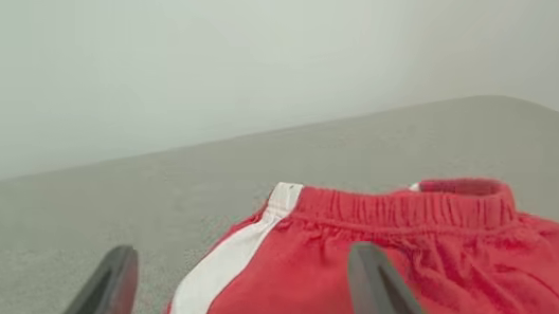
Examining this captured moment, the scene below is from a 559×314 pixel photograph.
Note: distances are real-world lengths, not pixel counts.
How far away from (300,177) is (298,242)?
0.688 ft

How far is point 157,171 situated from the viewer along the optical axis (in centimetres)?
42.2

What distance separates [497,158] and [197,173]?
28.4 centimetres

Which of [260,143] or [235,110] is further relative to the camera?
[235,110]

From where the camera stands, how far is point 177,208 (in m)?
0.369

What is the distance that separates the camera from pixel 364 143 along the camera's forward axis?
1.656ft

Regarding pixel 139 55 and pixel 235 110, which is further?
pixel 235 110

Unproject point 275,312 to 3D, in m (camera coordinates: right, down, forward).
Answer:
(-0.001, 0.061, 0.197)

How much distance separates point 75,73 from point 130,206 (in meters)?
0.240

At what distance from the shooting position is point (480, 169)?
473 millimetres

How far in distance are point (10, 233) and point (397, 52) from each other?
0.593 m

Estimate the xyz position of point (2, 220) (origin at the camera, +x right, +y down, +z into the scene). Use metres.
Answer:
(-0.192, 0.043, 0.340)

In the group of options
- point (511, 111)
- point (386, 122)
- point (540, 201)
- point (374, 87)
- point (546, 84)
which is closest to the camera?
point (540, 201)

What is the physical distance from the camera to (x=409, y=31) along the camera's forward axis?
76.4 centimetres

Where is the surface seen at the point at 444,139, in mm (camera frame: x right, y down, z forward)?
(162, -16, 532)

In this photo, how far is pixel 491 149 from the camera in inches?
20.45

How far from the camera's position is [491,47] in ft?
2.839

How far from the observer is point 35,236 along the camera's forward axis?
32.3 centimetres

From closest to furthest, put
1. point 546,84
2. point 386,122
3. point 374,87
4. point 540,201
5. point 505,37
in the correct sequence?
point 540,201, point 386,122, point 374,87, point 505,37, point 546,84

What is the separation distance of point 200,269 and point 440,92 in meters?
0.697

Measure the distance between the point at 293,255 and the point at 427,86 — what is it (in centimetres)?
66.7

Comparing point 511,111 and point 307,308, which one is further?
point 511,111

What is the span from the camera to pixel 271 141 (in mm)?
494
